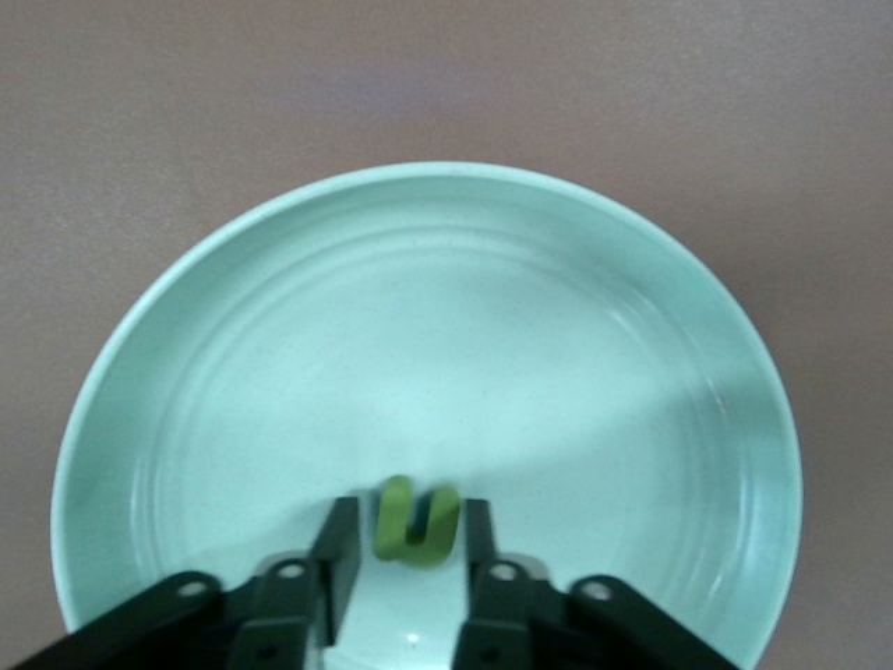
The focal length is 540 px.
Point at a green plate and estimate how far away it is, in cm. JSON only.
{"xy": [489, 331], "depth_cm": 15.5}
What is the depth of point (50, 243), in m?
0.149
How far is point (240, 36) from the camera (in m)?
0.144
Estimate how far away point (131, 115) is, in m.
0.145
